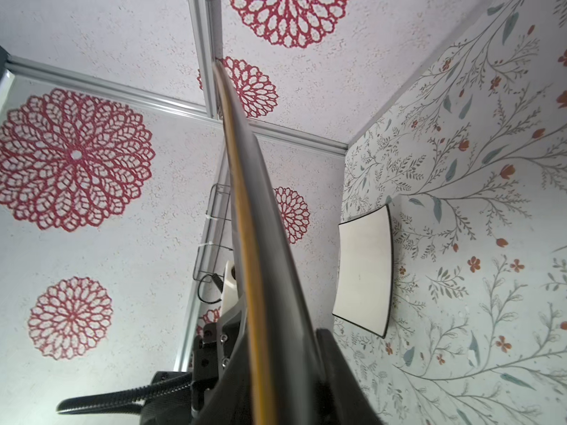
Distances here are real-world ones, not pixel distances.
distance the spot at 54,333 to the spot at 370,378 = 69.6 cm.
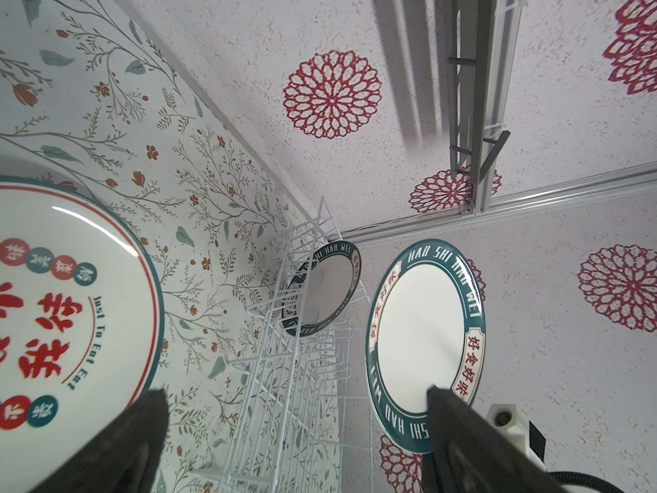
distance the spot at 556,368 to the spot at 368,438 = 43.8 cm.
